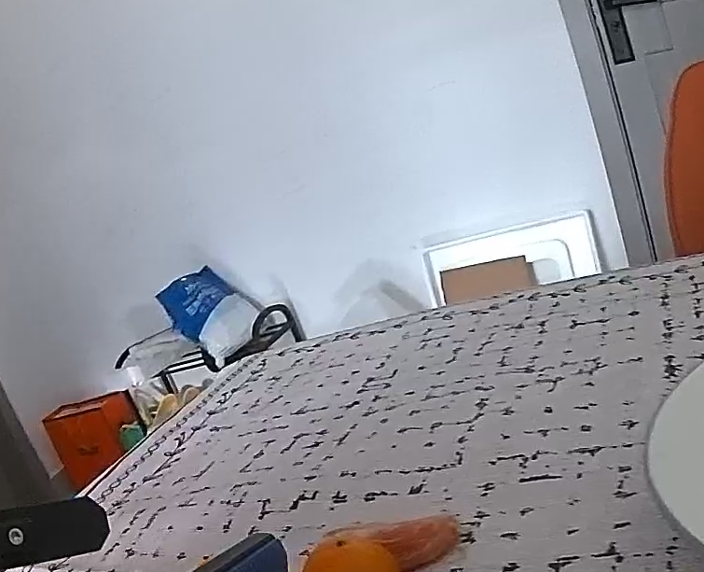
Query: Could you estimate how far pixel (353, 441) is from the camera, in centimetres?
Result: 41.0 cm
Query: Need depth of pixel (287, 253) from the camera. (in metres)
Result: 2.083 m
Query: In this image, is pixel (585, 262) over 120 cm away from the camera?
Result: Yes
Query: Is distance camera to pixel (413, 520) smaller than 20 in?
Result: Yes
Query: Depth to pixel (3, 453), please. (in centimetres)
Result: 255.6 cm
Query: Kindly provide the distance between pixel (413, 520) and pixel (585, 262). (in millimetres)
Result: 1547 mm
